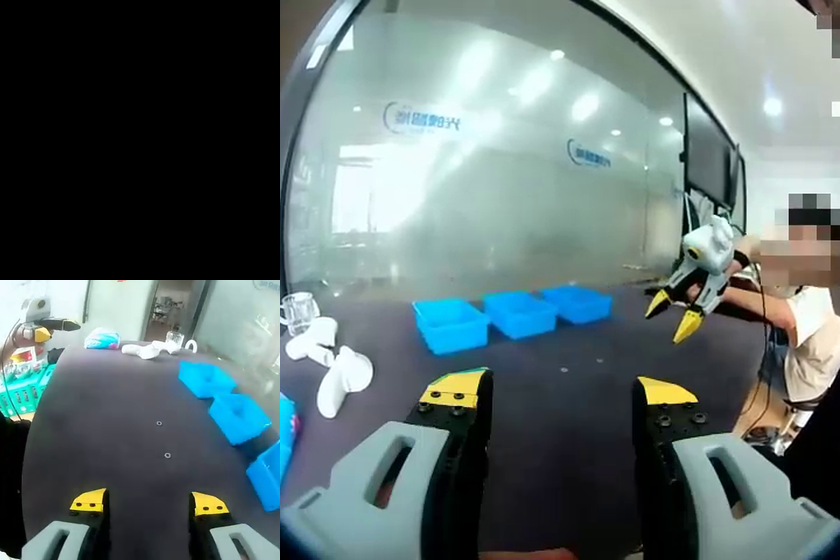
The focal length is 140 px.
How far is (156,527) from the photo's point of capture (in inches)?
5.70

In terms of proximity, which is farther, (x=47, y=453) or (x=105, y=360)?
(x=105, y=360)

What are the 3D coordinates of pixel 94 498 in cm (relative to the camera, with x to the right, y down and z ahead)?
(-3.2, 5.2, 8.2)

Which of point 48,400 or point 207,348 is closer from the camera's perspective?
point 48,400

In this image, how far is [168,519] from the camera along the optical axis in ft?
0.504

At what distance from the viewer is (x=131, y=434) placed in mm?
245

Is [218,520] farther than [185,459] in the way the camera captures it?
No

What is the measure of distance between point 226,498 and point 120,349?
58.7cm

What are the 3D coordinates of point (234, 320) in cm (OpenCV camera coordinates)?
(42.1, -47.2, 43.3)

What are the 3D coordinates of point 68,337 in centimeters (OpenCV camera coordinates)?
(-89.1, -100.3, 137.6)

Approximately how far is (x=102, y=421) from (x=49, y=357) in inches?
59.67

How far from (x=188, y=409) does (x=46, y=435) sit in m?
0.303

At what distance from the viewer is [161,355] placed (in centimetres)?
54.7

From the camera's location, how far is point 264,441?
29.0 cm

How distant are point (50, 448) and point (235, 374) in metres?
0.709

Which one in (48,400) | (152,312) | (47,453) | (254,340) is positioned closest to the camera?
(47,453)

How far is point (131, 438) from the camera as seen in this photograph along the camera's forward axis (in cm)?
24.0

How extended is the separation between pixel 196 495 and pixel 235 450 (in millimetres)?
235

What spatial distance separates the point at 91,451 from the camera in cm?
21.0

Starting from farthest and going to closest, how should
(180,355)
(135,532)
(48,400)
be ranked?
(180,355) > (48,400) > (135,532)

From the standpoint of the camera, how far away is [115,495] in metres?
0.170

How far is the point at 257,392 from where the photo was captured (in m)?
0.421

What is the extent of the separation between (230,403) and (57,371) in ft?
1.628
